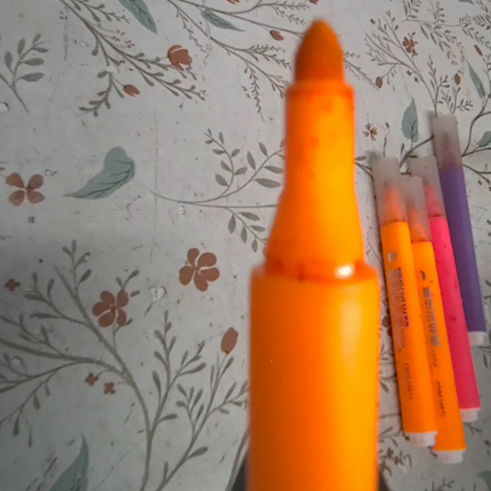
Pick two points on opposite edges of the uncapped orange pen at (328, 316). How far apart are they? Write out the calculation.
Real size ≈ 1.4 cm
Opposite edges: (250, 316), (379, 317)
Size in the image = √((379 - 250)² + (317 - 316)²) = 129 px
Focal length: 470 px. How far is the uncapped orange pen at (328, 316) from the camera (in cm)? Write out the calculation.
Depth = focal length × real size / size in the image = 470 × 1.4 / 129 = 5.1 cm
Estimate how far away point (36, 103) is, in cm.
17.8
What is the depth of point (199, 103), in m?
0.217
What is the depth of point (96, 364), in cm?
16.1
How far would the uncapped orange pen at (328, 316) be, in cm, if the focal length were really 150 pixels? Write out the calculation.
Depth = focal length × real size / size in the image = 150 × 1.4 / 129 = 1.6 cm
